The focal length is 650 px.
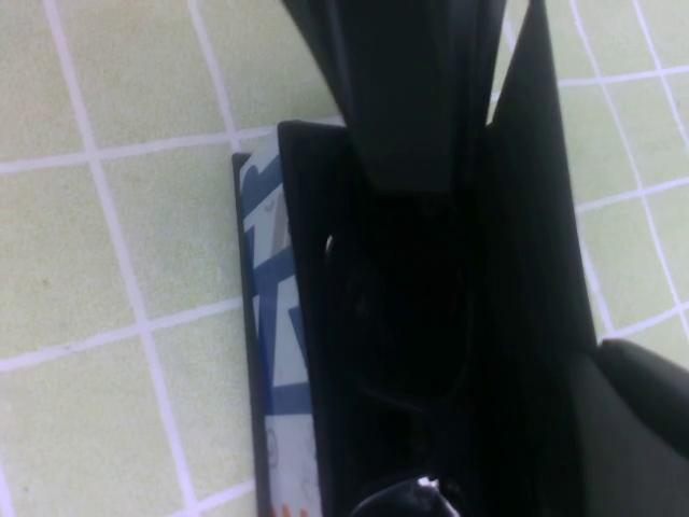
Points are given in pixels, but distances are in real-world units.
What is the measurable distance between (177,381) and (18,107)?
8.6 cm

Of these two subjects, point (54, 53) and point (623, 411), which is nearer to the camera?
point (623, 411)

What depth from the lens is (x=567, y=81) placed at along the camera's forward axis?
0.860 feet

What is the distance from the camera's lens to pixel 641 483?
2.92 inches

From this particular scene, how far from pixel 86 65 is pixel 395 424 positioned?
0.13 meters

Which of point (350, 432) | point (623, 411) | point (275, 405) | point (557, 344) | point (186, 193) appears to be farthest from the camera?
point (186, 193)

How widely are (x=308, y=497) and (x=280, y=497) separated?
0.02 metres

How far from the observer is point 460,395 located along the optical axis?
157 millimetres

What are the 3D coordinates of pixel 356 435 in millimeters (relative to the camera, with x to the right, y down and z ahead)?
(3, 37, 147)

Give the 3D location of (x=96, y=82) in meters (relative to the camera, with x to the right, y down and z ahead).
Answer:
(-0.071, -0.055, 0.190)

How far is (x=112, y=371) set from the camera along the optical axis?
6.79 inches

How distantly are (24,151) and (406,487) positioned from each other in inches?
5.20

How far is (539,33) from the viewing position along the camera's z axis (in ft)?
0.36

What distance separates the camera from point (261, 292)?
0.582 feet

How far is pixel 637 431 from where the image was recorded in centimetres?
8.6

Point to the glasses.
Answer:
[404, 312]

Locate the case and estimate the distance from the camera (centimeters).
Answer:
(276,357), 16.8 centimeters

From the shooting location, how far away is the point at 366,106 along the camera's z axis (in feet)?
0.40

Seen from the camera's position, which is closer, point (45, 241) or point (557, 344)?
point (557, 344)
